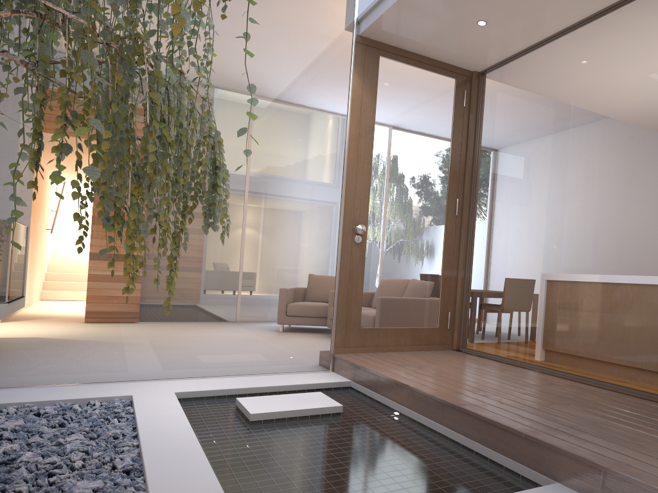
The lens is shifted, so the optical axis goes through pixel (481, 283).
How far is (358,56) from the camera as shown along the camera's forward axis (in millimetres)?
4165

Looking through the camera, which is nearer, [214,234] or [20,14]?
[20,14]

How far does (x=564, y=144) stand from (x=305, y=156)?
1.89 meters

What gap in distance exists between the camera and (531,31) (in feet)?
12.9

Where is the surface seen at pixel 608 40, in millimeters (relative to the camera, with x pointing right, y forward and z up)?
(804, 3529, 1584)

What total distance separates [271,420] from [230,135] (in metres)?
2.02

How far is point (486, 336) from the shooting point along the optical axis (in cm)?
447

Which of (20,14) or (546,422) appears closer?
(20,14)

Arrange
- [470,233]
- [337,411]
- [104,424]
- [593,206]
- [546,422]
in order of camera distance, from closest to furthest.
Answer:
[546,422], [104,424], [337,411], [593,206], [470,233]

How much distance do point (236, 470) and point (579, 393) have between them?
1.82 meters

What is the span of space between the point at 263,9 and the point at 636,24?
2.54 metres

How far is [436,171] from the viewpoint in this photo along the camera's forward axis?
4.62 m

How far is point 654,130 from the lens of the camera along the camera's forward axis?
10.5 feet

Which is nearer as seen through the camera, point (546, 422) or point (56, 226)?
point (546, 422)

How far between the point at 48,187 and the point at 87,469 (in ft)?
6.52

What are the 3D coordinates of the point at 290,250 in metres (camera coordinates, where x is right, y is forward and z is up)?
(-1.40, 3.95, 0.24)

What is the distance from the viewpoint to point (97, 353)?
3320 mm

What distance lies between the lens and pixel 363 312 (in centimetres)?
430

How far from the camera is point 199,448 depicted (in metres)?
2.25

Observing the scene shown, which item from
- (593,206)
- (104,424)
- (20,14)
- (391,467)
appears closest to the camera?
(20,14)

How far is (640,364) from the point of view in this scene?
3.17 m

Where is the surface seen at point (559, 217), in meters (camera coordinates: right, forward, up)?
(0.54, 3.82, 0.46)

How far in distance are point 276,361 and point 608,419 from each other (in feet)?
8.21
